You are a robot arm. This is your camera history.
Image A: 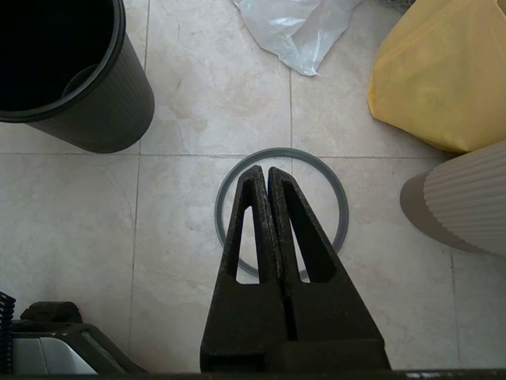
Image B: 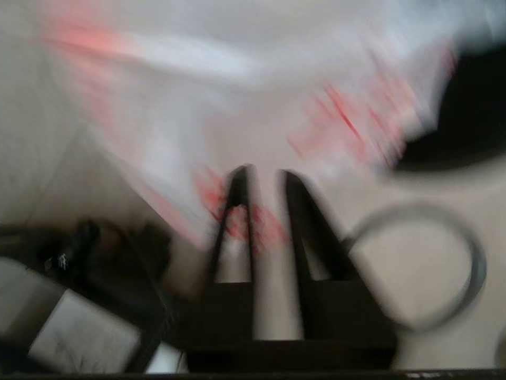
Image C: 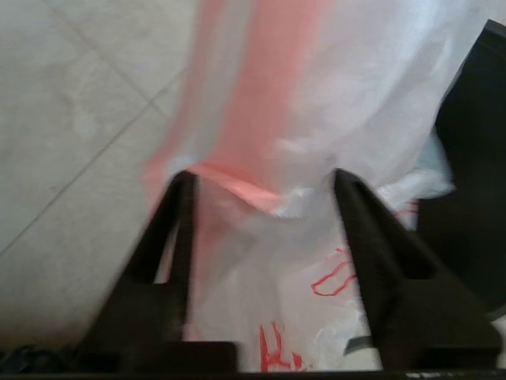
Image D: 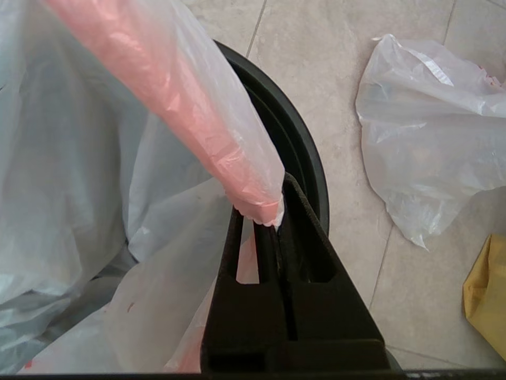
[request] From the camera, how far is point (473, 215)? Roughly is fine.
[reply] The camera's distance to point (473, 215) comes out to 58 cm.
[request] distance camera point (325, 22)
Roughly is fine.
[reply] Point (325, 22) sits 54 cm from the camera.
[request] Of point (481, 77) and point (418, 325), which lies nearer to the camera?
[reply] Of point (481, 77) and point (418, 325), the one in front from the camera's view is point (481, 77).
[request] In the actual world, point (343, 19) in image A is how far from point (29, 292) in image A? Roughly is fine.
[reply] The distance from point (343, 19) in image A to point (29, 292) in image A is 82 cm.
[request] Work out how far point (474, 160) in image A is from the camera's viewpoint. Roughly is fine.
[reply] The camera is separated from point (474, 160) in image A by 49 cm.
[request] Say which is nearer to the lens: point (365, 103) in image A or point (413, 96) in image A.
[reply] Looking at point (365, 103) in image A and point (413, 96) in image A, what sits nearer the lens is point (413, 96) in image A.
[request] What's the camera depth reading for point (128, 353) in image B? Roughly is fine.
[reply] Point (128, 353) in image B is at a depth of 34 cm.
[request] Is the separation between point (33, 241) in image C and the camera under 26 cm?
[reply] no
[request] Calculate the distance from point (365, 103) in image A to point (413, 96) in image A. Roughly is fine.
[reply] In the real scene, point (365, 103) in image A and point (413, 96) in image A are separated by 12 cm, point to point.
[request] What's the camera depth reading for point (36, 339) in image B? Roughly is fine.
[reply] In camera coordinates, point (36, 339) in image B has a depth of 33 cm.
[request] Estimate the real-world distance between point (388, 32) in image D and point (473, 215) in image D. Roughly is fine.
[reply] A straight line from point (388, 32) in image D to point (473, 215) in image D would be 33 cm long.
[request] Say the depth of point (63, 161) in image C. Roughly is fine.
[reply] In camera coordinates, point (63, 161) in image C has a depth of 47 cm.
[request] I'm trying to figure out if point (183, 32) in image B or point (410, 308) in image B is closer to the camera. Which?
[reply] Of the two, point (183, 32) in image B and point (410, 308) in image B, the one nearest the camera is point (183, 32) in image B.
